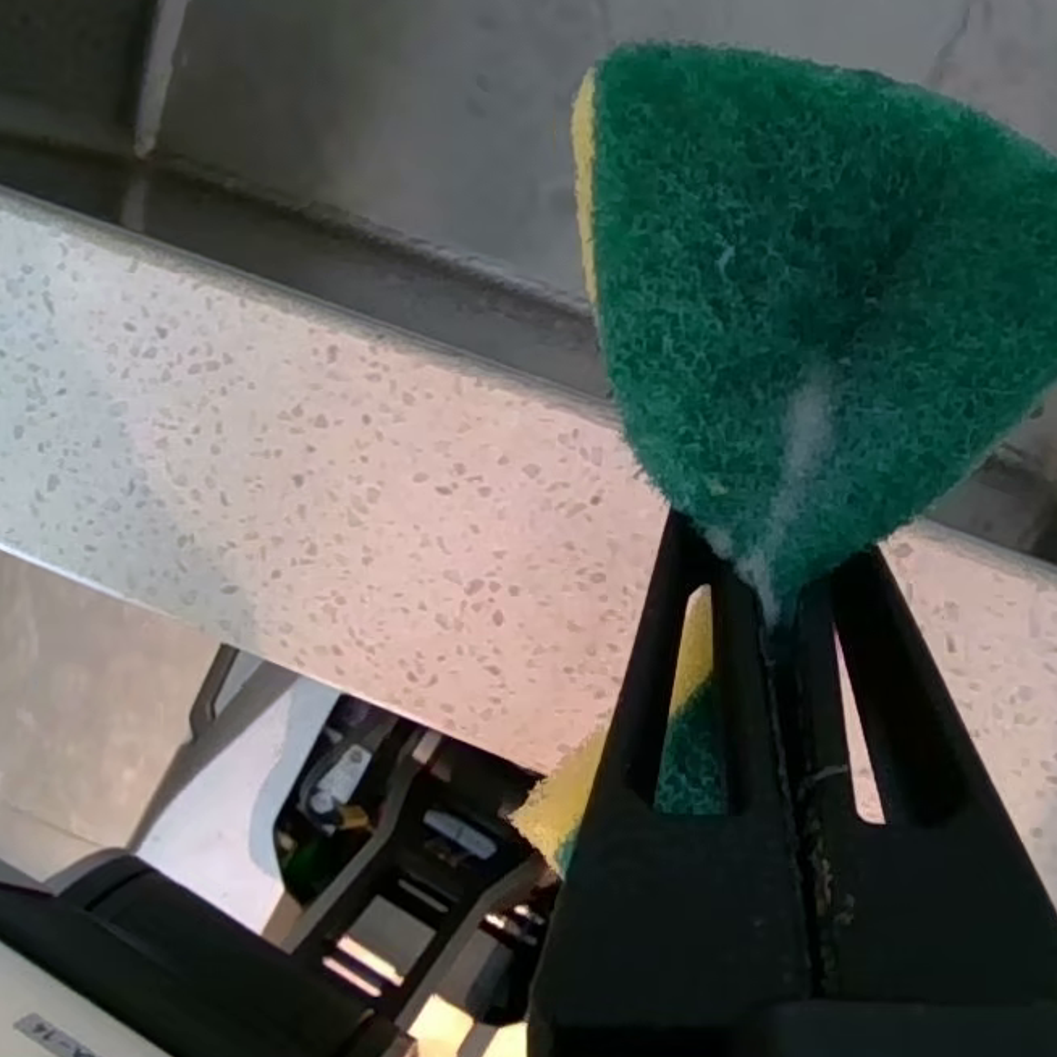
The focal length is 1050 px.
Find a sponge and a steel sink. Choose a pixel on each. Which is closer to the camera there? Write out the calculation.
Sponge: at (831, 312), depth ≈ 10.1 cm
Steel sink: at (755, 26), depth ≈ 44.9 cm
Comparison: 10.1 < 44.9
Closer: sponge
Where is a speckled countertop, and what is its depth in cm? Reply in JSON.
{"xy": [303, 495], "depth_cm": 29.4}
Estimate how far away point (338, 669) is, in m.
0.302
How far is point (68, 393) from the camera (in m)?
0.302
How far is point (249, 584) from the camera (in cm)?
30.2
